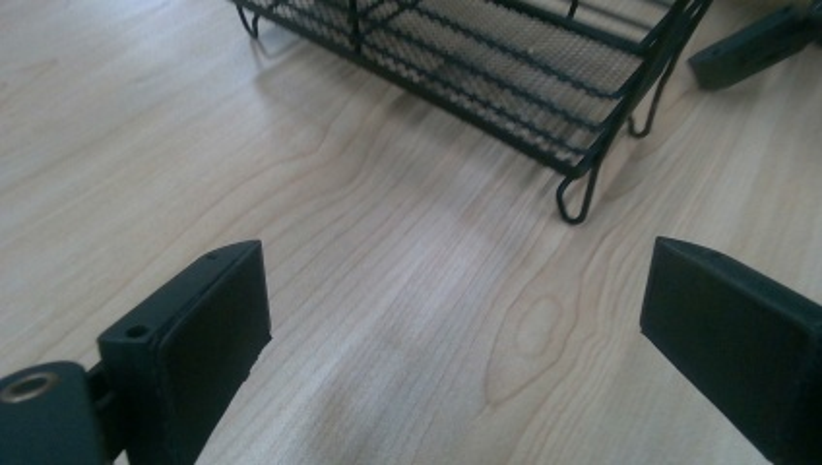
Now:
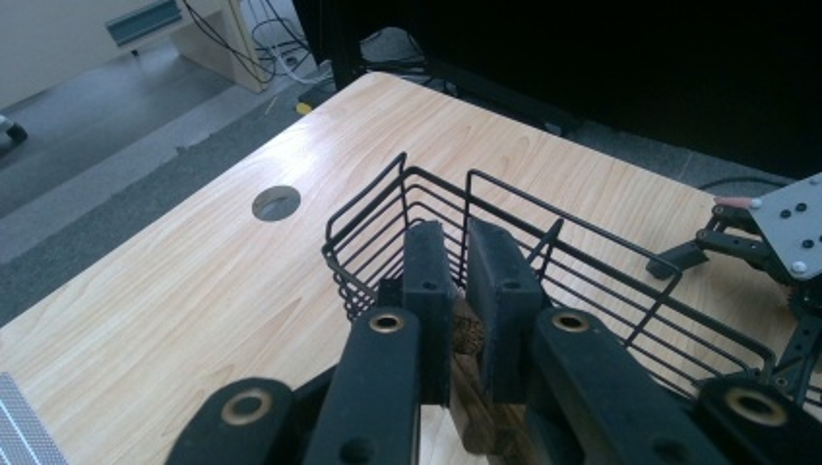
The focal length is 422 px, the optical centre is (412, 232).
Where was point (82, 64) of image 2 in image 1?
out of view
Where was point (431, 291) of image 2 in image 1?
on the gripper
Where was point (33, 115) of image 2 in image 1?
out of view
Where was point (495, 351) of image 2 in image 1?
on the gripper
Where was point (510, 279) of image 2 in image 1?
on the gripper
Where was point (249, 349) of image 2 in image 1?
[85, 47]
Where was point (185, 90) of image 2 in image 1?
out of view
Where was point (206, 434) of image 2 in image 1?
on the gripper
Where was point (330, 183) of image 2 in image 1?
out of view
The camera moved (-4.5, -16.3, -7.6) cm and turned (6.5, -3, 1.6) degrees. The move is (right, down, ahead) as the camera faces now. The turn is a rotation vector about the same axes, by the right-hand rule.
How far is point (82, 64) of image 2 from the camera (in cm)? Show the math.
Match in image 1: out of view, so can't triangulate
Depth by eye ≈ 117.1 cm
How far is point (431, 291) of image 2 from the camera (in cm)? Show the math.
Match in image 1: it moves with the camera, so can't triangulate
Depth by eye ≈ 7.6 cm
